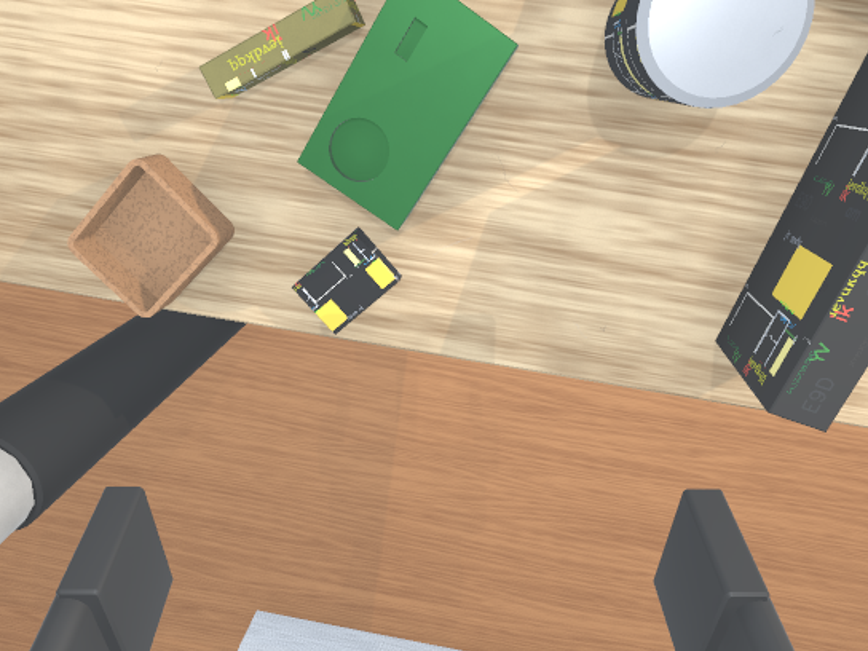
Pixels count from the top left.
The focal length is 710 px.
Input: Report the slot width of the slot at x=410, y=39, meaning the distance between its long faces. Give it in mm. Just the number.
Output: 8
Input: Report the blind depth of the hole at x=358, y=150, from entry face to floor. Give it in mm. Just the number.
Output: 6
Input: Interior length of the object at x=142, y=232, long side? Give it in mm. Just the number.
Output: 73
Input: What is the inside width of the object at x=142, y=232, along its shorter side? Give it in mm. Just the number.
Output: 61
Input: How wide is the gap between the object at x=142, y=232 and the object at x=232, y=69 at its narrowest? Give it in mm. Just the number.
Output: 58
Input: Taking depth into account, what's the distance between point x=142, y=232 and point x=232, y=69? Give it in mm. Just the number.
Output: 128
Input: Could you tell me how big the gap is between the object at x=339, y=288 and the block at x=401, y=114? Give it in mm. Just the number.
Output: 22
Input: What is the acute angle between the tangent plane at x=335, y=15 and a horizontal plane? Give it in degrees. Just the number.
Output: 0
